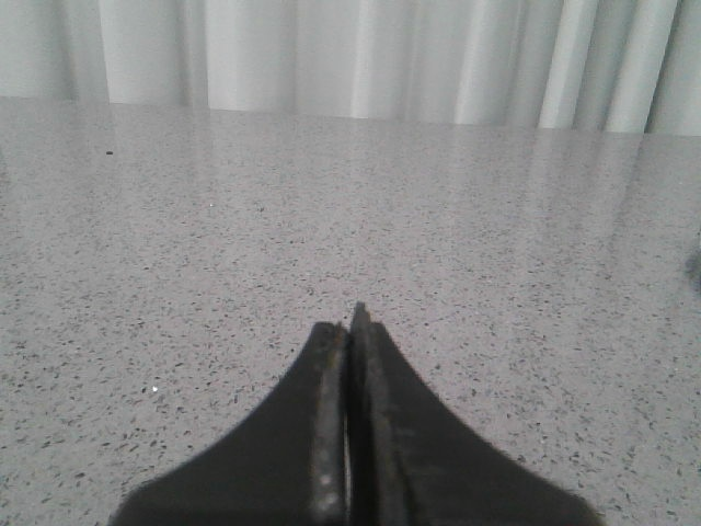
How far is the spot at pixel column 569, row 133 from me, looking through this camera (cm)? Roughly is fine. Answer: about 67 cm
Camera distance of the spot at pixel column 475, row 251 (cm)? Roughly is fine. Answer: about 35 cm
How far back from the lens is the spot at pixel column 59, row 27 (cm)? Roughly is fine. Answer: about 66 cm
depth of the spot at pixel column 601, row 431
(Unit: cm) Roughly is fine. Answer: about 21 cm
What depth does the camera see the spot at pixel column 480, row 39 at (cm)? Roughly is fine. Answer: about 64 cm
Estimate how far from the lens the spot at pixel column 624, row 57 is. (Unit: cm) Roughly is fine. Answer: about 66 cm
